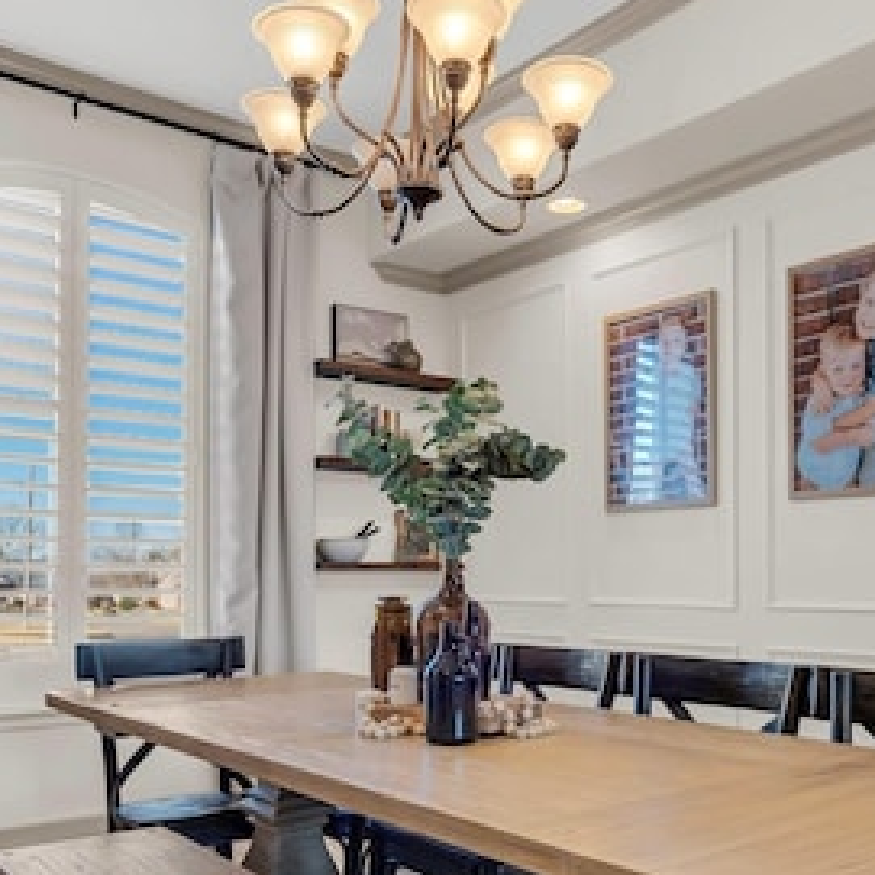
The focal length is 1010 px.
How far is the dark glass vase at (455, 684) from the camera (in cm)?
202.5
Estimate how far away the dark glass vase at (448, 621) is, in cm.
206.7
